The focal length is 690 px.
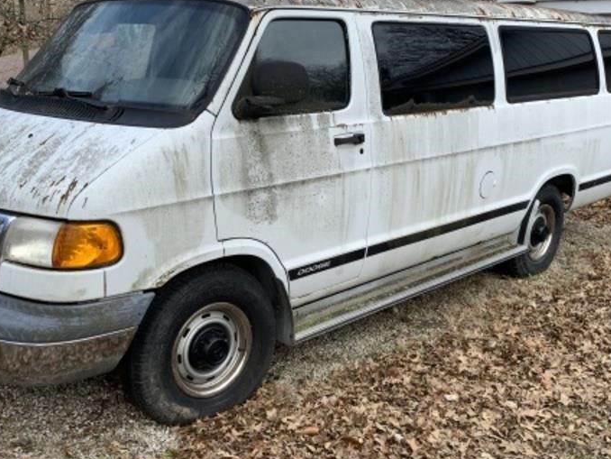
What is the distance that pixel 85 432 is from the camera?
3.67 m

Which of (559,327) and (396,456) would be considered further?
(559,327)

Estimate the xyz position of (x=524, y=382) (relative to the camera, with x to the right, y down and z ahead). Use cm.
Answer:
(142, 99, 453)

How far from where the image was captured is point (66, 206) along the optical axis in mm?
2999

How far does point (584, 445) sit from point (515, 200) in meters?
2.41

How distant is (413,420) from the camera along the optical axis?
3.99 meters

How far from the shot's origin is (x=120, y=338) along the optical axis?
3227 mm

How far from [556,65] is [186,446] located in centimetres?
451

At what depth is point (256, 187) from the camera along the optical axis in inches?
145

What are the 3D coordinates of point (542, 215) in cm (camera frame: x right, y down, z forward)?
(216, -13, 643)

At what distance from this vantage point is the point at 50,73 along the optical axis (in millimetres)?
4085

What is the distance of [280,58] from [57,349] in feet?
6.30

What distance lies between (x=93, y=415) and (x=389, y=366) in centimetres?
193

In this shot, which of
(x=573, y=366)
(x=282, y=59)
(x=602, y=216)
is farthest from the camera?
(x=602, y=216)

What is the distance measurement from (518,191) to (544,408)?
214 cm

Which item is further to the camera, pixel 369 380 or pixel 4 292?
pixel 369 380

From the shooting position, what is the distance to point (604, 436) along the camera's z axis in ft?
13.1

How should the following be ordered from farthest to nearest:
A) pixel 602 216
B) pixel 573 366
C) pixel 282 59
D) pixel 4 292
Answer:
pixel 602 216, pixel 573 366, pixel 282 59, pixel 4 292

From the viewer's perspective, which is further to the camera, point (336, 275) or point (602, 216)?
point (602, 216)

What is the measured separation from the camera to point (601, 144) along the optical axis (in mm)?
6754

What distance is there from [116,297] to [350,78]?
6.30 ft

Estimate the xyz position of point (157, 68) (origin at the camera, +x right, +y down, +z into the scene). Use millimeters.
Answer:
(-791, -854, 3671)

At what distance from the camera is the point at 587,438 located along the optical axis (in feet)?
13.0
